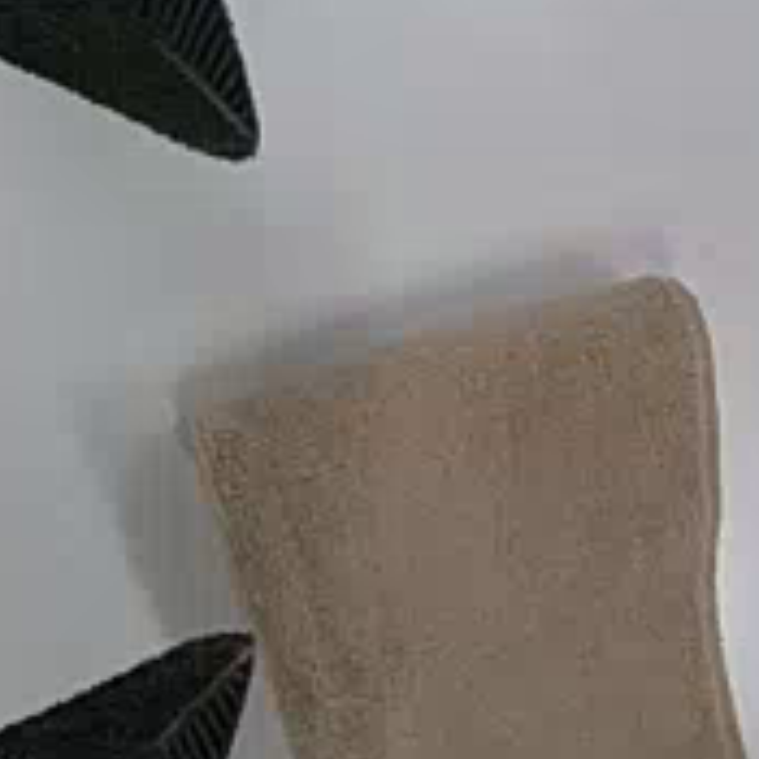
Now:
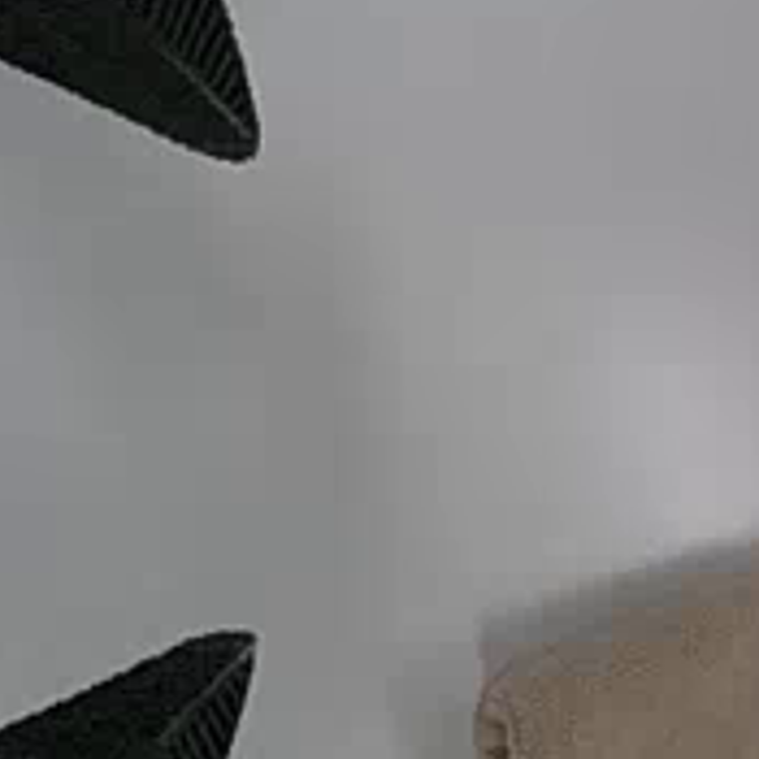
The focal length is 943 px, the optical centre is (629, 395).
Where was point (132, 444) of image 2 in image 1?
[101, 504]
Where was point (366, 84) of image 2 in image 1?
[336, 178]
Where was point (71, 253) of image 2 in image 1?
[56, 329]
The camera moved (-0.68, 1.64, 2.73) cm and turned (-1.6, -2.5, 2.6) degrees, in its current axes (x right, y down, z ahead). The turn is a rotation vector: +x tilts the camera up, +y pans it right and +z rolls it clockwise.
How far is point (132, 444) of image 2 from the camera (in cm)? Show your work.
In image 1: (101, 504)
Lens distortion: small
Without the rotation = (101, 504) rotated by (1.6, 2.5, -2.6) degrees = (160, 497)
Disparity in y = 497 - 444 = 53 px
Pixels from centre = 497 - 395 = 102 px
Depth = (focal length * move down - pixels from centre * move ahead) / disparity = (943 * 1.64 - 102 * 2.73) / 53 = (1546.52 - 278.46) / 53 = 1268.06 / 53 = 23.9 cm
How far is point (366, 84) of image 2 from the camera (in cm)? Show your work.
In image 1: (336, 178)
Lens distortion: small
Without the rotation = (336, 178) rotated by (1.6, 2.5, -2.6) degrees = (369, 166)
Disparity in y = 166 - 84 = 82 px
Pixels from centre = 166 - 395 = -229 px
Depth = (focal length * move down - pixels from centre * move ahead) / disparity = (943 * 1.64 - (-229) * 2.73) / 82 = (1546.52 - (-625.17)) / 82 = 2171.69 / 82 = 26.5 cm
